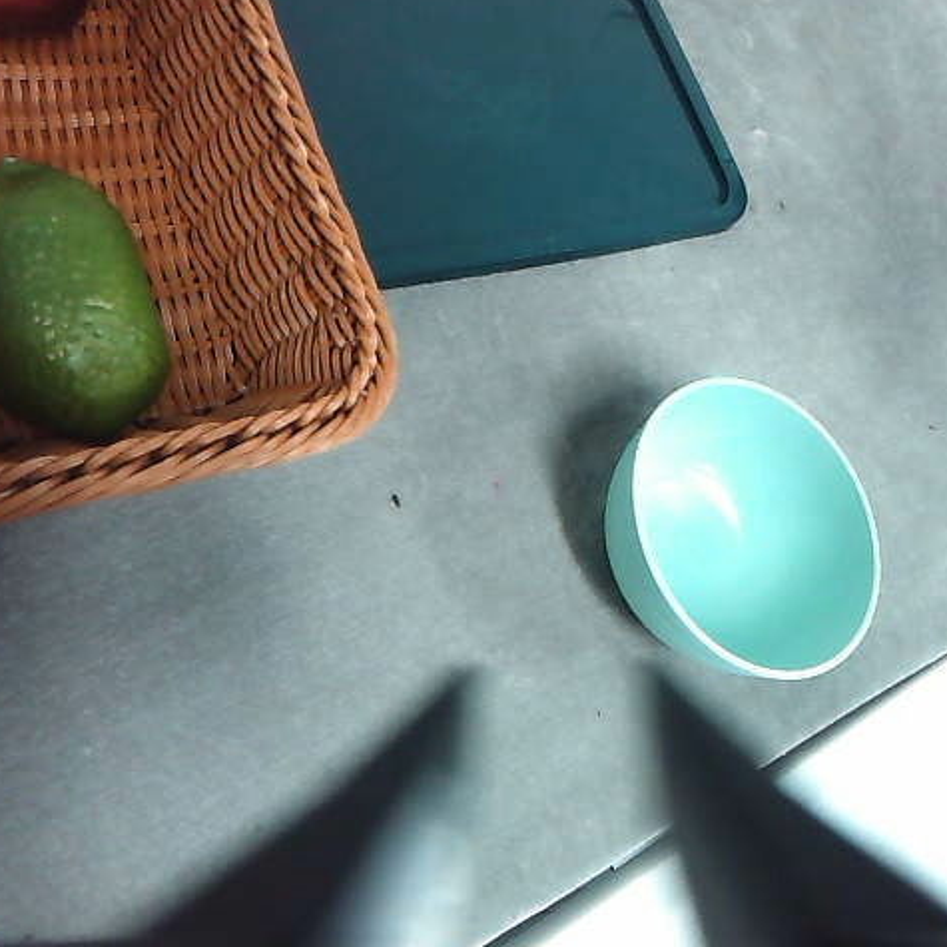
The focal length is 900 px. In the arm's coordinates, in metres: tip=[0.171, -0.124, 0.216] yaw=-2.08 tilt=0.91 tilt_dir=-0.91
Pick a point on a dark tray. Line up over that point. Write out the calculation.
Dark tray: pixel (505, 128)
Spot straight below the gripper: (284, 818)
Error right in the picture ≈ 0.058 m
Error up in the picture ≈ 0.299 m
Picture right, in the arm's axes = (cos(yaw), sin(yaw)) = (cos(-2.08), sin(-2.08)) = (-0.487, -0.873)
Picture up, in the arm's axes = (-sin(yaw), cos(yaw)) = (0.873, -0.487)
Move = error right × picture right + error up × picture up = 0.058 × (-0.487, -0.873) + 0.299 × (0.873, -0.487) = (0.233, -0.196) m
Goal = tip + move = (0.171, -0.124) + (0.233, -0.196) = (0.404, -0.320) m
Distance to move = √(0.233² + (-0.196)²) = 0.304 m
Lined up before moving (within 0.02 m)? 0.304 ≥ 0.02, so no
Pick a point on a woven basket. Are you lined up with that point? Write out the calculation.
Woven basket: pixel (288, 290)
Spot straight below the gripper: (284, 818)
Error right in the picture ≈ -0.028 m
Error up in the picture ≈ 0.159 m
Picture right, in the arm's axes = (cos(yaw), sin(yaw)) = (cos(-2.08), sin(-2.08)) = (-0.487, -0.873)
Picture up, in the arm's axes = (-sin(yaw), cos(yaw)) = (0.873, -0.487)
Move = error right × picture right + error up × picture up = -0.028 × (-0.487, -0.873) + 0.159 × (0.873, -0.487) = (0.152, -0.053) m
Goal = tip + move = (0.171, -0.124) + (0.152, -0.053) = (0.323, -0.177) m
Distance to move = √(0.152² + (-0.053)²) = 0.161 m
Lined up (within 0.02 m)? 0.161 ≥ 0.02, so no
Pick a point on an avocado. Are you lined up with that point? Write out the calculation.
Avocado: pixel (50, 298)
Spot straight below the gripper: (284, 818)
Error right in the picture ≈ -0.090 m
Error up in the picture ≈ 0.125 m
Picture right, in the arm's axes = (cos(yaw), sin(yaw)) = (cos(-2.08), sin(-2.08)) = (-0.487, -0.873)
Picture up, in the arm's axes = (-sin(yaw), cos(yaw)) = (0.873, -0.487)
Move = error right × picture right + error up × picture up = -0.090 × (-0.487, -0.873) + 0.125 × (0.873, -0.487) = (0.153, 0.018) m
Goal = tip + move = (0.171, -0.124) + (0.153, 0.018) = (0.324, -0.106) m
Distance to move = √(0.153² + 0.018²) = 0.154 m
Lined up (within 0.02 m)? 0.154 ≥ 0.02, so no
